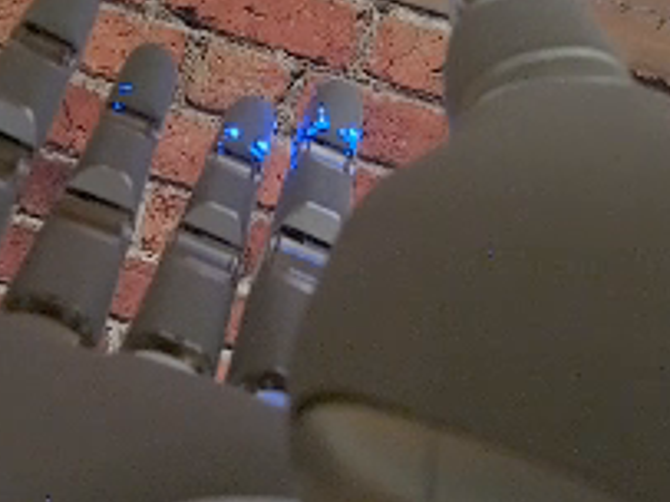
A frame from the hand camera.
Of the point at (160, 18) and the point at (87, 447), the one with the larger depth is the point at (160, 18).
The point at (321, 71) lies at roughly 67.2 cm from the camera.
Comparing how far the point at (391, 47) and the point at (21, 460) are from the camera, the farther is the point at (391, 47).
